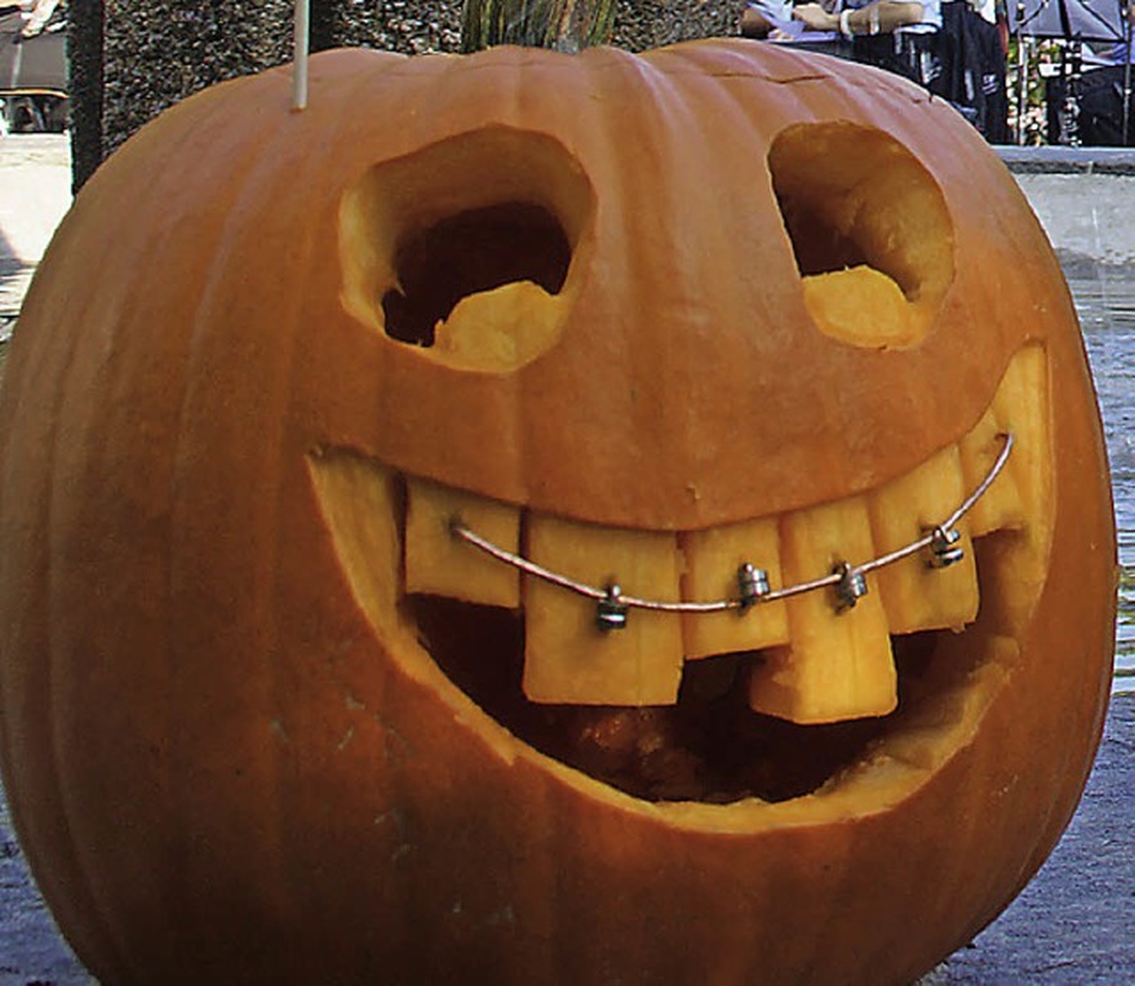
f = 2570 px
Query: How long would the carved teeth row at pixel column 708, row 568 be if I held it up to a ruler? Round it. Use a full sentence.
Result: At full length, the carved teeth row at pixel column 708, row 568 measures close to 0.4 metres.
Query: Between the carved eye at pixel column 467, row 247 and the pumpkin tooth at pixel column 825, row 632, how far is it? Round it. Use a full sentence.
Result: The distance separating the pumpkin tooth at pixel column 825, row 632 and the carved eye at pixel column 467, row 247 is roughly 0.4 metres.
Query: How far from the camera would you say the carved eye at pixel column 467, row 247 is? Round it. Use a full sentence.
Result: The estimated depth of the carved eye at pixel column 467, row 247 from the camera is 1.7 metres.
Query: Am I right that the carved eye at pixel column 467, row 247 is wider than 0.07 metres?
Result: yes
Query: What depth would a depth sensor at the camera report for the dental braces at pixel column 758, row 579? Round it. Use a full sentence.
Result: The dental braces at pixel column 758, row 579 lies at roughly 1.6 metres from the camera.
